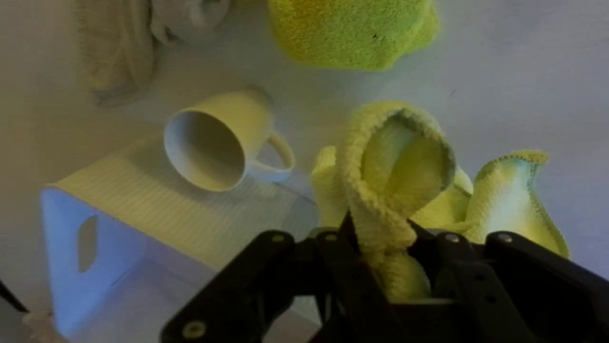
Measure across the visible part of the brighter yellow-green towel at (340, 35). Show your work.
Actual span ≈ 13.3 cm
Edge pixels: (275, 35), (435, 35)
Span in pixels = 435 − 275 = 160 px
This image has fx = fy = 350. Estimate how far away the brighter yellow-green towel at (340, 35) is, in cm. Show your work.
Distance = focal length × actual span / span in pixels = 350 × 13.3 / 160 = 29.1 cm
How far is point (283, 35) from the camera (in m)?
0.282
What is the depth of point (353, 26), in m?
0.262
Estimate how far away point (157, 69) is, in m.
0.406
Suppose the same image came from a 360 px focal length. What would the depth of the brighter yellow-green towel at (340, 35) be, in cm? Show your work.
Distance = focal length × actual span / span in pixels = 360 × 13.3 / 160 = 29.9 cm
